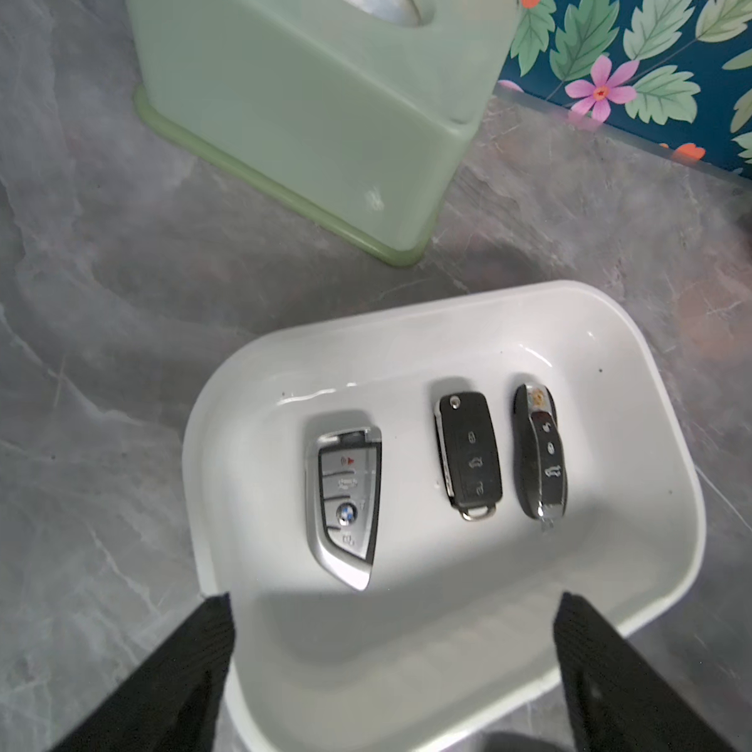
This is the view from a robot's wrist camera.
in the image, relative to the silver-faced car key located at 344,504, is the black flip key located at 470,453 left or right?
Right

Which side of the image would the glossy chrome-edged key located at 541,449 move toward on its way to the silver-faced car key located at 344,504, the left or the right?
Left

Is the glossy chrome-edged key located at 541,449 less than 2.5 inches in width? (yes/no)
Yes

